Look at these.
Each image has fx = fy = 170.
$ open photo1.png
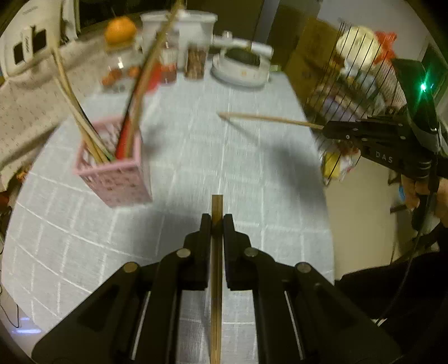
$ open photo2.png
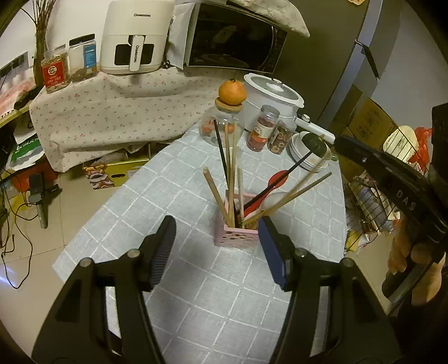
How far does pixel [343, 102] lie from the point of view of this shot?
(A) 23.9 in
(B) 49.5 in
(A)
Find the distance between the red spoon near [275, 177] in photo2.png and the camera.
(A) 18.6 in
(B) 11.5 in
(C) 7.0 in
(B)
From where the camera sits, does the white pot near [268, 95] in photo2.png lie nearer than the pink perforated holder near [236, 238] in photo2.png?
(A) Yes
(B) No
(B)
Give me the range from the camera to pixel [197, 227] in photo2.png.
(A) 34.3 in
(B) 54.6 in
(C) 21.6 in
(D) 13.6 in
(D)
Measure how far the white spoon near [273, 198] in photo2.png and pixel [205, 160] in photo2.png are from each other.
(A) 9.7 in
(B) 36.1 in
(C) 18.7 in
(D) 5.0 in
(A)
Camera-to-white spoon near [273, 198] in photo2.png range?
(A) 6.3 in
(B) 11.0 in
(B)
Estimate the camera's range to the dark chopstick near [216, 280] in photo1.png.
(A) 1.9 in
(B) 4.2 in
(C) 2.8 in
(B)
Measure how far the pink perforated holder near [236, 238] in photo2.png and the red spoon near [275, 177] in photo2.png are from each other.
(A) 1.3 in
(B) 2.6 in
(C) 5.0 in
(C)
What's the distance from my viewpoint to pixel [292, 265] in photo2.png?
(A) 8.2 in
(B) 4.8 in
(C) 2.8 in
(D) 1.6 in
(C)
